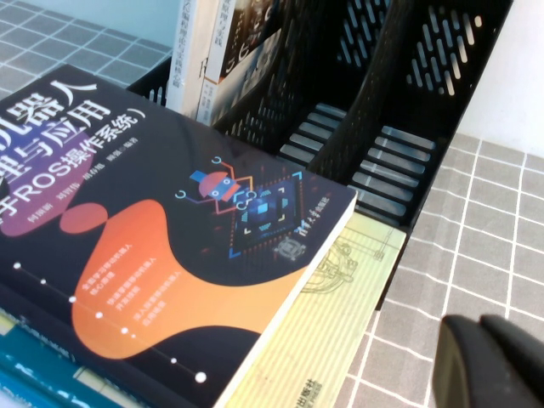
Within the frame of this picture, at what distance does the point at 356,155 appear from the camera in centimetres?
52.0

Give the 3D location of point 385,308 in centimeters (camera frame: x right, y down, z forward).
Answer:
(9.5, 7.7, 42.7)

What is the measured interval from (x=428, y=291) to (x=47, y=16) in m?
0.604

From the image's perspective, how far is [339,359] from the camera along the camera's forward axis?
0.885ft

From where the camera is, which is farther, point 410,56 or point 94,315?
point 410,56

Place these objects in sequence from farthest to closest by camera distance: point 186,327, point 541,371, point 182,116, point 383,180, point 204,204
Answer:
point 383,180 > point 182,116 > point 204,204 > point 186,327 > point 541,371

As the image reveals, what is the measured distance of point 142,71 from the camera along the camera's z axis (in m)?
0.632

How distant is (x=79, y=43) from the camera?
0.661m

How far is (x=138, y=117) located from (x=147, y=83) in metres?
0.089

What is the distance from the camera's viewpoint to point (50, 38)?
661mm

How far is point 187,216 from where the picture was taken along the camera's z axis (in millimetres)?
305

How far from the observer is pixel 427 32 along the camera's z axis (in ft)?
1.726

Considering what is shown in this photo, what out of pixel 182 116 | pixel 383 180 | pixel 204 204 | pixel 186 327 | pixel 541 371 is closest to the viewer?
pixel 541 371

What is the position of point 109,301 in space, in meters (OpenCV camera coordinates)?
(-0.081, 0.043, 0.261)

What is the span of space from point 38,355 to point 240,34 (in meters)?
0.268

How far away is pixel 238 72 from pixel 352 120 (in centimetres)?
10.5

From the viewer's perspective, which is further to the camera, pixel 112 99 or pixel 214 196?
pixel 112 99

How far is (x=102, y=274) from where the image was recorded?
272 millimetres

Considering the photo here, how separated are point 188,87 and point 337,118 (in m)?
0.250

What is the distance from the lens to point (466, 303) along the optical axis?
1.441 ft

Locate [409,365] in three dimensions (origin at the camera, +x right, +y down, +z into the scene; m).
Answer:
(0.105, 0.114, 0.393)

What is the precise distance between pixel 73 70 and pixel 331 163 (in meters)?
0.215

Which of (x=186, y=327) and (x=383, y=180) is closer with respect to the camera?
(x=186, y=327)
